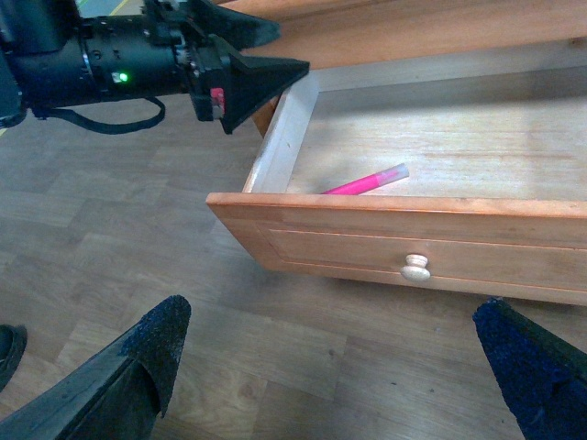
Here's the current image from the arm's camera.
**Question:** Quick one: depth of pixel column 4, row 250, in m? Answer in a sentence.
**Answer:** Along the camera's viewing axis, pixel column 4, row 250 is 1.107 meters out.

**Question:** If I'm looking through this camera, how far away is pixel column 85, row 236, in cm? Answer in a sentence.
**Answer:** From the lens, pixel column 85, row 236 is about 101.6 centimeters away.

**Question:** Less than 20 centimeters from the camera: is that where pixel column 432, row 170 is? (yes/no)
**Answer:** no

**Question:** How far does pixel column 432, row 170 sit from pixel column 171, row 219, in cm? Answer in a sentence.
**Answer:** From pixel column 171, row 219 to pixel column 432, row 170 it is 71.9 centimeters.

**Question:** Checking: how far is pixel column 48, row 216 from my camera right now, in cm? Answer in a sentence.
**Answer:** The z-distance from the camera to pixel column 48, row 216 is 112.5 centimeters.

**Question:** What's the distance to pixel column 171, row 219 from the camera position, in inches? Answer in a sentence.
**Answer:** The z-distance from the camera to pixel column 171, row 219 is 37.1 inches.

